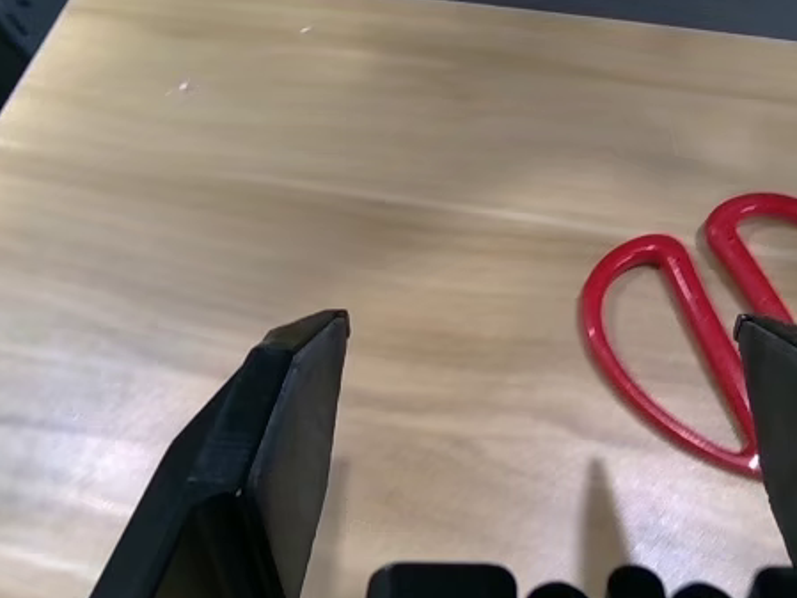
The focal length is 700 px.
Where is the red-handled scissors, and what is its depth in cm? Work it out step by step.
Location: (662, 252)
Edges: (611, 250), (728, 469)
Apparent span = sqrt((728 - 611)**2 + (469 - 250)**2) = 248 px
Actual span ~ 7.7 cm
Distance = focal length * actual span / apparent span = 700 * 7.7 / 248 = 21.7 cm
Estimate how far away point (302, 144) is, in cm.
26.7
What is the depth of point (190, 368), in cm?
22.8
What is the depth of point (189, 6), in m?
0.300
